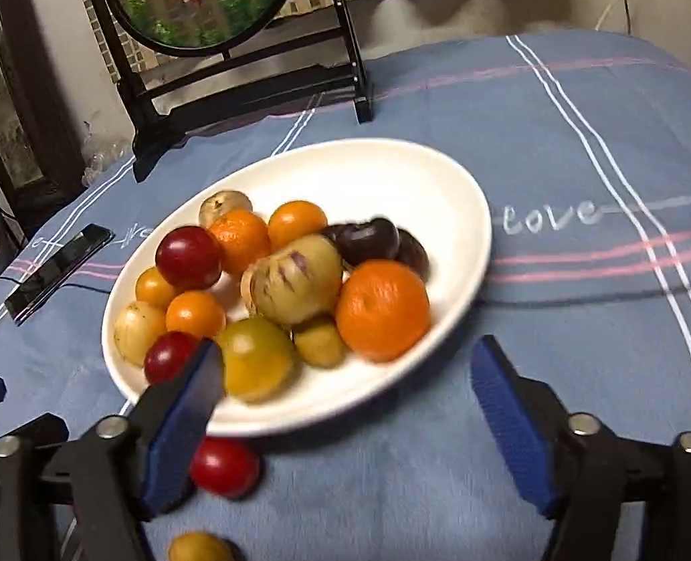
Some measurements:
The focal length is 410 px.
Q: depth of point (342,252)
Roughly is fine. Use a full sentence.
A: Seen from the camera, point (342,252) lies at a depth of 21 cm.
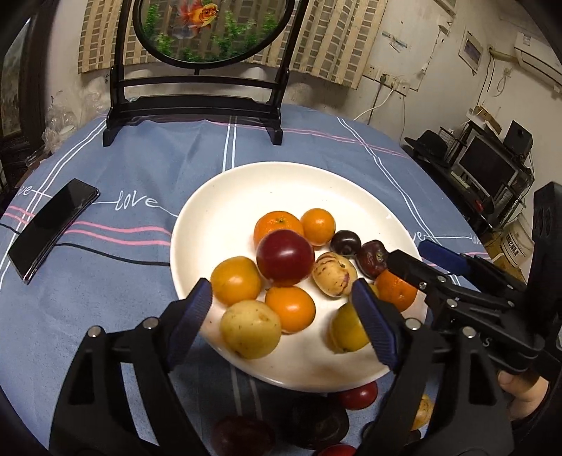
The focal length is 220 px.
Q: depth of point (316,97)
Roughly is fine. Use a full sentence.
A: Seen from the camera, point (316,97) lies at a depth of 97 cm.
